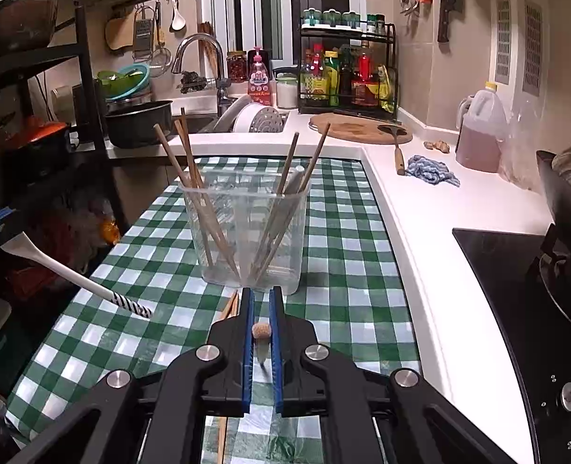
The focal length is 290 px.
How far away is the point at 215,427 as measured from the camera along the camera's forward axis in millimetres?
234

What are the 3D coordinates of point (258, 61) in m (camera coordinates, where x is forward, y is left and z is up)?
(1.094, 0.105, 0.740)

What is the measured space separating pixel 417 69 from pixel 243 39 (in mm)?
844

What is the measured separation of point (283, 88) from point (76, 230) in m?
1.001

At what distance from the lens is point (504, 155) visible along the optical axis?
61.4 cm

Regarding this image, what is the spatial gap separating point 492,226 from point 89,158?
1.085m

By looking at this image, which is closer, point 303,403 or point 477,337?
point 303,403

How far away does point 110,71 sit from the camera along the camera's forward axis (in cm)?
106.7

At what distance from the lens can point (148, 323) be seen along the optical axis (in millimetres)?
336

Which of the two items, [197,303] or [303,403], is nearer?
[303,403]

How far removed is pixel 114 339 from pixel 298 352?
13.02 inches

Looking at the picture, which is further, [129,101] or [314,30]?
[129,101]

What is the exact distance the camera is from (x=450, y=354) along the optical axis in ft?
0.791

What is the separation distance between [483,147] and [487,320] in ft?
1.877

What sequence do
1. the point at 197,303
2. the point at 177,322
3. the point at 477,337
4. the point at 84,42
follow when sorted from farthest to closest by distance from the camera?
the point at 84,42, the point at 197,303, the point at 177,322, the point at 477,337

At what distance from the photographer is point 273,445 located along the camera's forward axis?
0.726ft

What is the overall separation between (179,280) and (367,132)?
69.1 cm

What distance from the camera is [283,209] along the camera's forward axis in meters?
0.320

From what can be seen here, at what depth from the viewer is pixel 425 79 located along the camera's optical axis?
0.751 metres

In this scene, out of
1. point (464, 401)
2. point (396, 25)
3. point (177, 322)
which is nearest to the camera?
point (464, 401)

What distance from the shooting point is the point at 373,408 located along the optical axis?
67 mm

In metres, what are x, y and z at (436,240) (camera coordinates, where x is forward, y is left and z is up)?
(0.403, -0.234, -0.013)

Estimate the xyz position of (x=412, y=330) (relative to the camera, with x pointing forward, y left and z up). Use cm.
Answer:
(33.3, -16.6, -12.6)
